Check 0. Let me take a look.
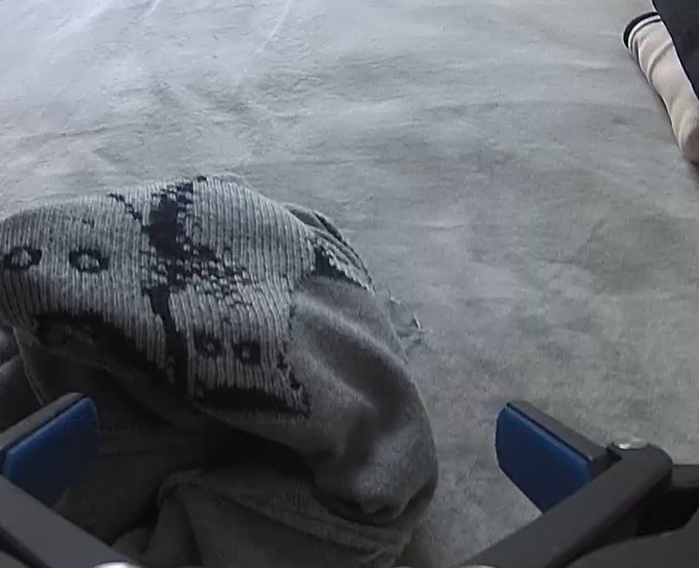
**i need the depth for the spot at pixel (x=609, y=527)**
The z-distance from the camera to the spot at pixel (x=609, y=527) is 2.8 inches.

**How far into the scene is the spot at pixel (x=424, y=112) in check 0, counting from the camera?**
The picture puts the spot at pixel (x=424, y=112) in check 0 at a depth of 16.6 inches.

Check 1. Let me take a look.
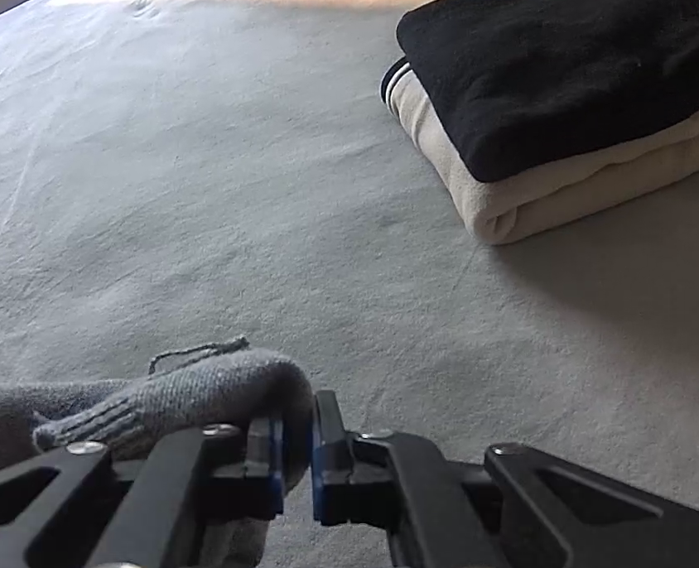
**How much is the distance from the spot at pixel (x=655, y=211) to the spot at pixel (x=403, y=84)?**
The spot at pixel (x=403, y=84) lies at a distance from the spot at pixel (x=655, y=211) of about 6.9 inches.

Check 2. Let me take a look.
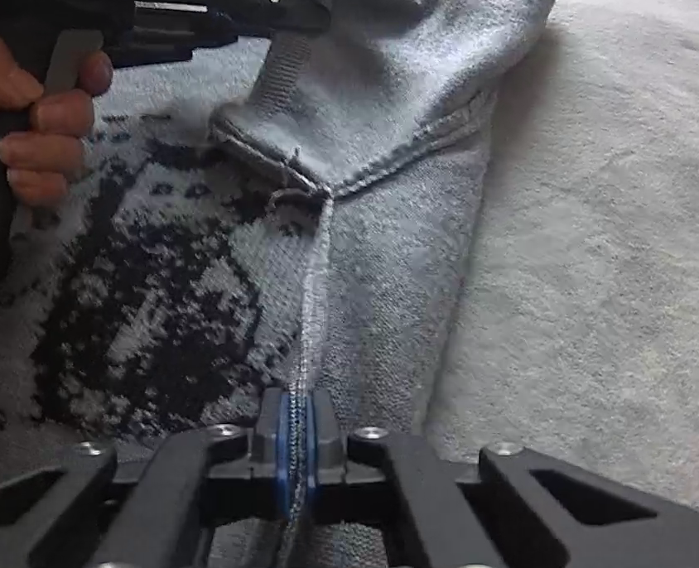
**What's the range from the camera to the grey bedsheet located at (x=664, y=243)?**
Looking through the camera, the grey bedsheet located at (x=664, y=243) is about 8.0 inches away.

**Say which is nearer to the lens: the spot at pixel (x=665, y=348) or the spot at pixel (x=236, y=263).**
Of the spot at pixel (x=665, y=348) and the spot at pixel (x=236, y=263), nearest the camera position is the spot at pixel (x=665, y=348).

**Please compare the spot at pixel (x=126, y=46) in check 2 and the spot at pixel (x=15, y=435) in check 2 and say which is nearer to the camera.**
In the depth comparison of the spot at pixel (x=126, y=46) in check 2 and the spot at pixel (x=15, y=435) in check 2, the closer one is the spot at pixel (x=15, y=435) in check 2.

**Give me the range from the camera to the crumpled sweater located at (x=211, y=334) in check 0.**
The crumpled sweater located at (x=211, y=334) in check 0 has a depth from the camera of 7.6 inches.

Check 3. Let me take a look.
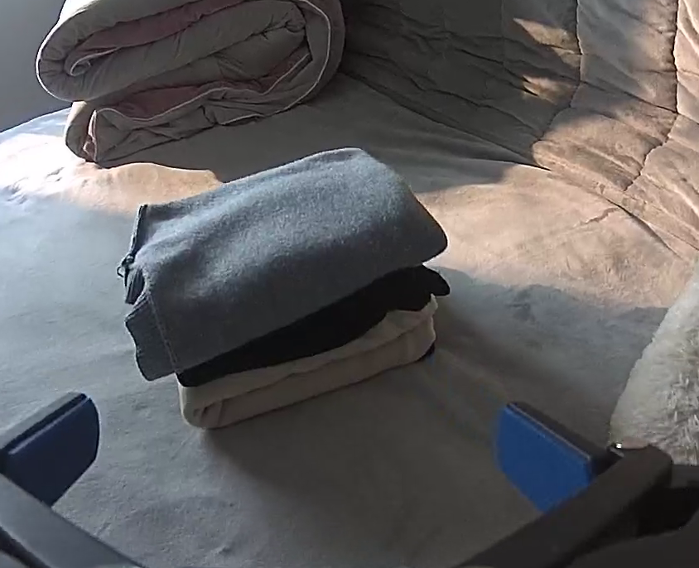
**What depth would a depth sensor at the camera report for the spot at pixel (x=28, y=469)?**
Judging by eye, the spot at pixel (x=28, y=469) is 3.9 inches from the camera.

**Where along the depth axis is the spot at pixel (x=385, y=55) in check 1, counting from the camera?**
Looking through the camera, the spot at pixel (x=385, y=55) in check 1 is about 18.9 inches away.

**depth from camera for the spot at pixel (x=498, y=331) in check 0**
The camera is separated from the spot at pixel (x=498, y=331) in check 0 by 11.4 inches.

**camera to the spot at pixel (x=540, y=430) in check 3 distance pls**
Judging by eye, the spot at pixel (x=540, y=430) in check 3 is 4.6 inches from the camera.

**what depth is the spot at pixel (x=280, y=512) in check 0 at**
In camera coordinates, the spot at pixel (x=280, y=512) in check 0 has a depth of 7.7 inches.

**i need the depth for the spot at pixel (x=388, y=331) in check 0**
In camera coordinates, the spot at pixel (x=388, y=331) in check 0 has a depth of 9.7 inches.

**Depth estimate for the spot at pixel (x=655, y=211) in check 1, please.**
From the lens, the spot at pixel (x=655, y=211) in check 1 is about 11.7 inches away.

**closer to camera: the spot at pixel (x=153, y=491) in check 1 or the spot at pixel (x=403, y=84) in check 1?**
Of the spot at pixel (x=153, y=491) in check 1 and the spot at pixel (x=403, y=84) in check 1, the one in front from the camera's view is the spot at pixel (x=153, y=491) in check 1.

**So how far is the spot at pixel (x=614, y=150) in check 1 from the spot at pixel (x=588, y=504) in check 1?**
Measured point to point, the spot at pixel (x=614, y=150) in check 1 and the spot at pixel (x=588, y=504) in check 1 are 9.5 inches apart.

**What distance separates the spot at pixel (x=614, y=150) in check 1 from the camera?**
The camera depth at the spot at pixel (x=614, y=150) in check 1 is 11.0 inches.

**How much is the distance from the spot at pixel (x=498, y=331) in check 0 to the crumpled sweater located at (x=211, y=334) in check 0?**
Taking depth into account, the spot at pixel (x=498, y=331) in check 0 and the crumpled sweater located at (x=211, y=334) in check 0 are 5.9 inches apart.

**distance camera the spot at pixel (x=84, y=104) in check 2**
The picture puts the spot at pixel (x=84, y=104) in check 2 at a depth of 8.4 inches.

